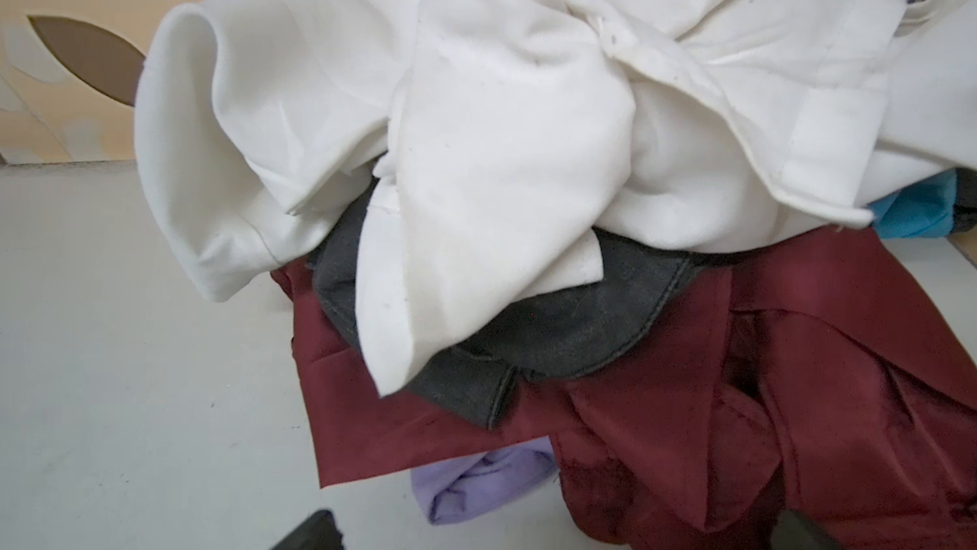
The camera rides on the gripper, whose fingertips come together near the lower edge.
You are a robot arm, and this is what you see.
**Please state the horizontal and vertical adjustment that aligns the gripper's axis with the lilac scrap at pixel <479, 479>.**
2.8 centimetres to the left, then 6.1 centimetres down

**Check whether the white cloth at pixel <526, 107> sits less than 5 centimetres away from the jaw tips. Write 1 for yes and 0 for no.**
0

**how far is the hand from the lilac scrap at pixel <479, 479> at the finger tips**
9.5 centimetres

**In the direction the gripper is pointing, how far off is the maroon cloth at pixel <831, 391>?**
5.5 centimetres

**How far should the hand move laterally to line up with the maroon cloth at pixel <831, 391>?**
9.7 centimetres to the right

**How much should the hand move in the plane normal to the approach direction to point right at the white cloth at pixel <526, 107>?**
0.5 centimetres to the left, then 7.4 centimetres up

